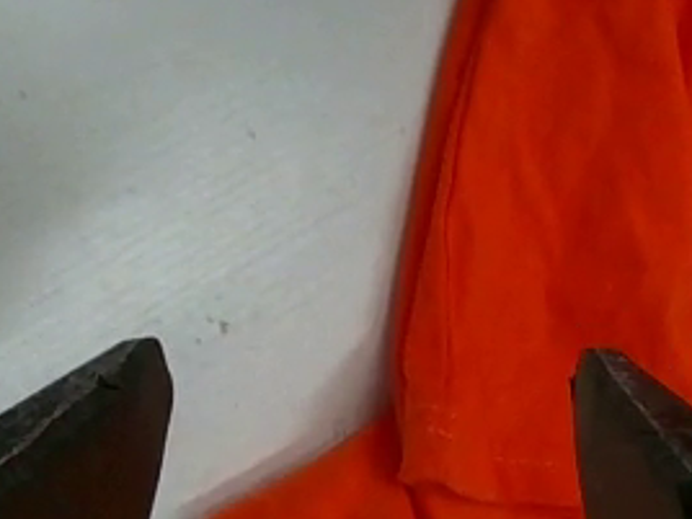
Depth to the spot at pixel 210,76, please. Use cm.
23.1
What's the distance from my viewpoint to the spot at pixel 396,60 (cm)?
25.8
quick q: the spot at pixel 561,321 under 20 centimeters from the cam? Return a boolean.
False
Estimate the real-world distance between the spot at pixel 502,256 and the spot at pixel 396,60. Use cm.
5.9
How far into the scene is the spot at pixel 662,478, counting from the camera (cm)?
9.7
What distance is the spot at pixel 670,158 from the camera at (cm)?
27.4
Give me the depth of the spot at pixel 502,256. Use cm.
27.1
